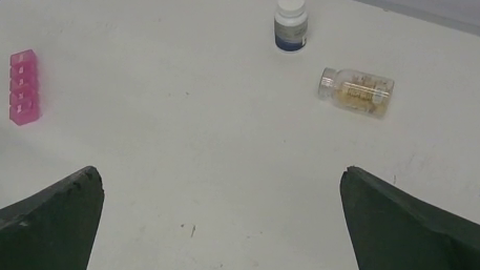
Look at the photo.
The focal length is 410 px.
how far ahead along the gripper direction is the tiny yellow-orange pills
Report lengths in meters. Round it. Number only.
0.31
